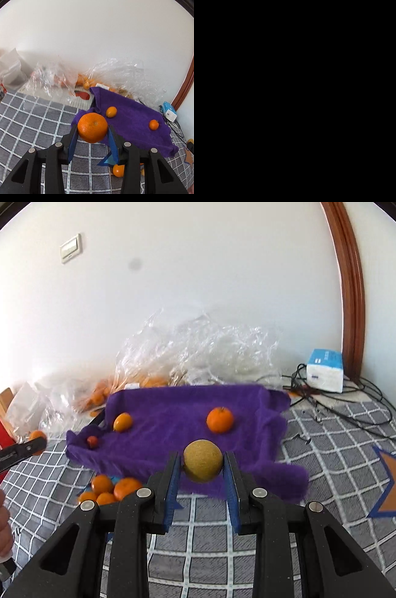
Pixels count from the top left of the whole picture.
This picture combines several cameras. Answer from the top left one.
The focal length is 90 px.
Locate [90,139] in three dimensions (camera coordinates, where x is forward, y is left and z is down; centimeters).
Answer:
(9.9, 0.8, 4.9)

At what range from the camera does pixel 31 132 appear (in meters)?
0.159

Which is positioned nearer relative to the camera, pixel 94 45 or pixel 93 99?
pixel 93 99

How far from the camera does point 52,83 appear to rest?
27.7 centimetres

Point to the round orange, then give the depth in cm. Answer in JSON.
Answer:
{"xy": [153, 124], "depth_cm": 28.8}

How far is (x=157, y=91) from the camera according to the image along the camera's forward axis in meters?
0.403

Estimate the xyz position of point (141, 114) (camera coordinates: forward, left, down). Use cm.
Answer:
(36.0, -19.2, 7.3)

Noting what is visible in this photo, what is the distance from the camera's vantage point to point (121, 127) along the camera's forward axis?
0.862ft

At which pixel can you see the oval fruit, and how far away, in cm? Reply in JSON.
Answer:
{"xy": [110, 112], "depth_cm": 27.4}

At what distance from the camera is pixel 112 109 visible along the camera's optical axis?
0.913 feet

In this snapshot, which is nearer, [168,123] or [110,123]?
[110,123]

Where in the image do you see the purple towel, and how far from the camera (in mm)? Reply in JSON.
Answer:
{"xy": [131, 117], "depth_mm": 319}

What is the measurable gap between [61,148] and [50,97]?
0.730 ft

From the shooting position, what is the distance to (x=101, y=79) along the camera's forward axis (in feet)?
1.327

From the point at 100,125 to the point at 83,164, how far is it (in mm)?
114

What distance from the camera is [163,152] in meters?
0.199

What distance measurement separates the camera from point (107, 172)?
140mm

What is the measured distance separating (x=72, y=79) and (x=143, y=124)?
31.2cm

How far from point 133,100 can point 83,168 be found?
12.41 inches

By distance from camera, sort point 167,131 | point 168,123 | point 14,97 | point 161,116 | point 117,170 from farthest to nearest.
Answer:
point 168,123, point 161,116, point 167,131, point 14,97, point 117,170
